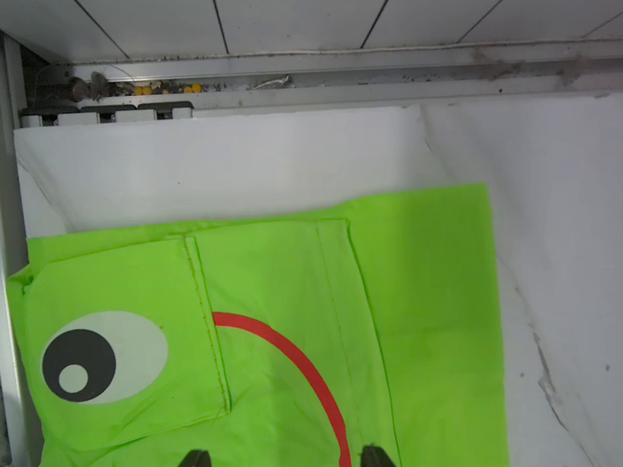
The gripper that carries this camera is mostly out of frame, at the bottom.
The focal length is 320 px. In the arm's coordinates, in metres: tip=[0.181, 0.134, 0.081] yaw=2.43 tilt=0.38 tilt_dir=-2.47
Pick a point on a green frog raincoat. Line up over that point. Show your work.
Green frog raincoat: pixel (274, 337)
Where the gripper would land: (261, 371)
Offset right in the picture ≈ 0.006 m
Offset up in the picture ≈ 0.016 m
Picture right, in the arm's axes = (cos(yaw), sin(yaw)) = (cos(2.43), sin(2.43)) = (-0.757, 0.653)
Picture up, in the arm's axes = (-sin(yaw), cos(yaw)) = (-0.653, -0.757)
Move = offset right × picture right + offset up × picture up = 0.006 × (-0.757, 0.653) + 0.016 × (-0.653, -0.757) = (-0.015, -0.008) m
Goal = tip + move = (0.181, 0.134) + (-0.015, -0.008) = (0.166, 0.126) m
Distance to move = √((-0.015)² + (-0.008)²) = 0.017 m
Lined up already (within 0.02 m)? 0.017 < 0.02, so yes
